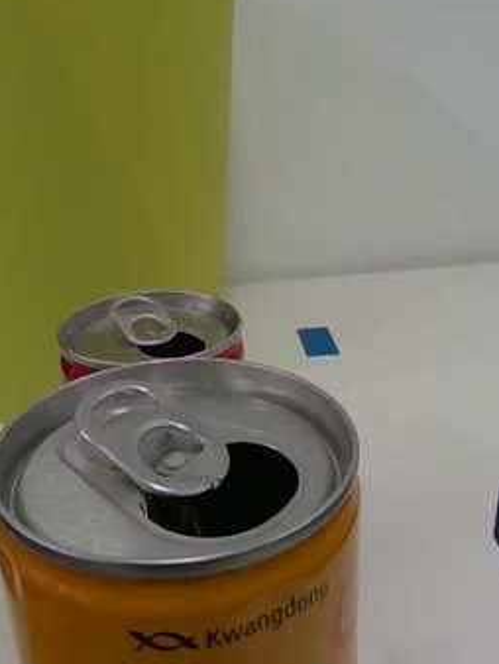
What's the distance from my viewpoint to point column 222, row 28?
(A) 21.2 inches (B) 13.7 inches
B
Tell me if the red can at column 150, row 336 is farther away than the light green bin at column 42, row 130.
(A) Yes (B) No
B
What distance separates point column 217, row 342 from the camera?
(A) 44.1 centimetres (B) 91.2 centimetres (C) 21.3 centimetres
C
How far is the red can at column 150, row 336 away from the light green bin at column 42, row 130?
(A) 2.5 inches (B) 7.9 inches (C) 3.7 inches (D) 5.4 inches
D
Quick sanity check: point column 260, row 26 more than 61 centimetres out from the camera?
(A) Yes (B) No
B
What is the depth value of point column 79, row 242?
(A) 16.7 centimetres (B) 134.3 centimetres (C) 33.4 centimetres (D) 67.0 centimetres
C
